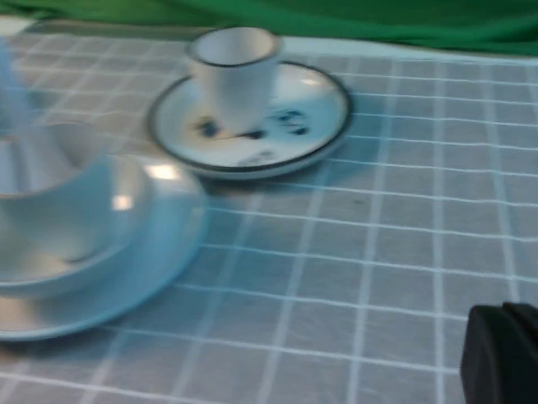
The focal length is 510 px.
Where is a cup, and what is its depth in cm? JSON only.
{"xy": [235, 54], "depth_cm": 44.9}
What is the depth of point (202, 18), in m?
0.644
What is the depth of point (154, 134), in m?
0.442
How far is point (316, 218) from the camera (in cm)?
39.3
